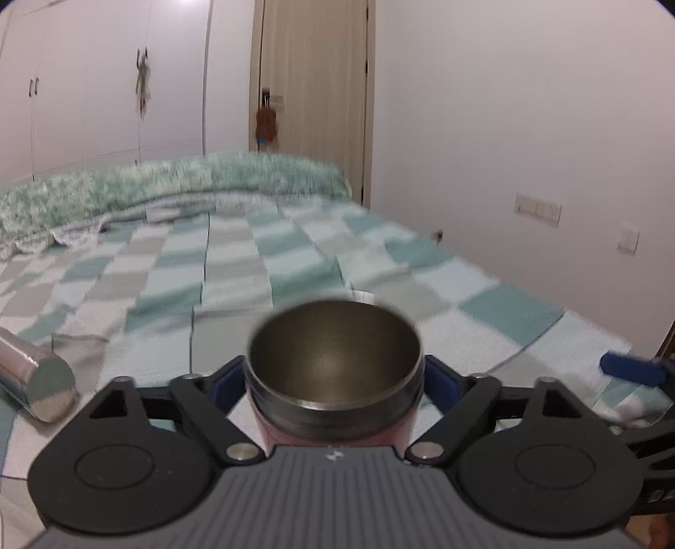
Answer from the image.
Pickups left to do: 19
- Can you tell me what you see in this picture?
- A gripper holds a pink, metal-rimmed cup in front of a bed with a green, grey and white checked cover, with a silver cylinder lying to the left and white cabinets and a wooden door behind.
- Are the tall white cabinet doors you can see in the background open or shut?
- The white cabinet doors are shut.
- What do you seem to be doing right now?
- I seem to be gripping a pink cup with a metal rim to pick it up or put it down.
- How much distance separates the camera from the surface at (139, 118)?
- 150.9cm
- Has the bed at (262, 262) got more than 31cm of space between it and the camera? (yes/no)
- Yes
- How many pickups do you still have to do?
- I have 19 pickups left to do.
